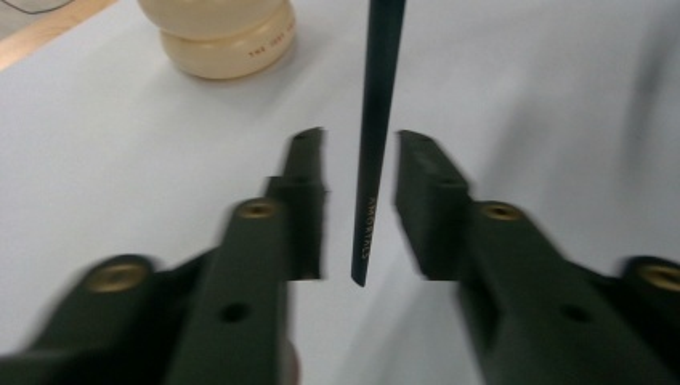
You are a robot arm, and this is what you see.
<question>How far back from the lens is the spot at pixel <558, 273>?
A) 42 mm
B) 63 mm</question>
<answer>B</answer>
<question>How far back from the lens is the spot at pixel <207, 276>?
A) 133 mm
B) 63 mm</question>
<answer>B</answer>
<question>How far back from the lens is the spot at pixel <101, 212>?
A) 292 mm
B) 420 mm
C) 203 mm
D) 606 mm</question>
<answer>C</answer>
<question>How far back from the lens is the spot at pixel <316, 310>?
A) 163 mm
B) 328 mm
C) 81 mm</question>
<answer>A</answer>
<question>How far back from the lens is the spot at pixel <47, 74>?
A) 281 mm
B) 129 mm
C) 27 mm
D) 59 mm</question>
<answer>A</answer>
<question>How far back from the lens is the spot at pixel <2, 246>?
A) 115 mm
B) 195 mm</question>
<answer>B</answer>
